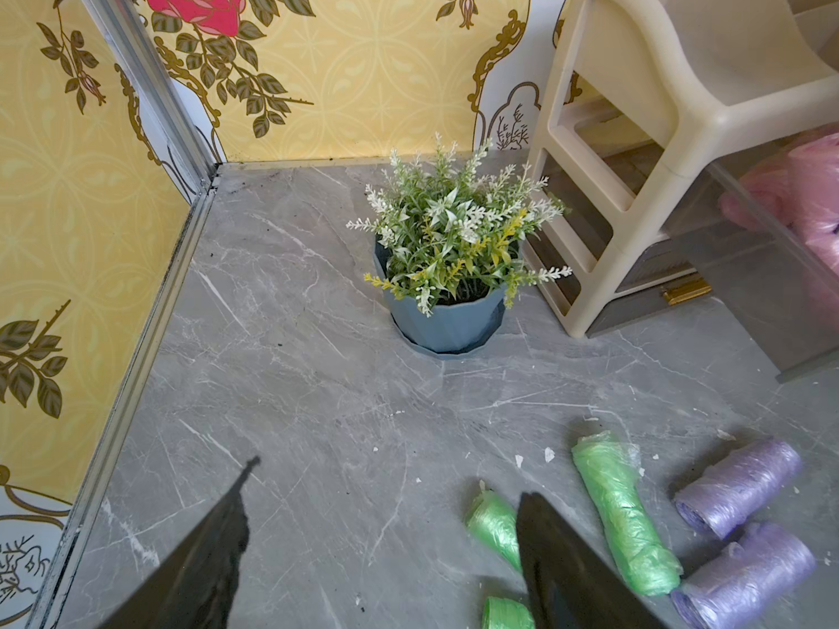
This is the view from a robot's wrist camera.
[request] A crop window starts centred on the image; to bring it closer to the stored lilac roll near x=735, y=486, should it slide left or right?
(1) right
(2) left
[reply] (1) right
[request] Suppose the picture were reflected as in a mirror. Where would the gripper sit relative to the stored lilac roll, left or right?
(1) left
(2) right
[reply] (2) right
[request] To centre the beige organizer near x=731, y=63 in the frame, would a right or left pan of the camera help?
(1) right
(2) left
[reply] (1) right
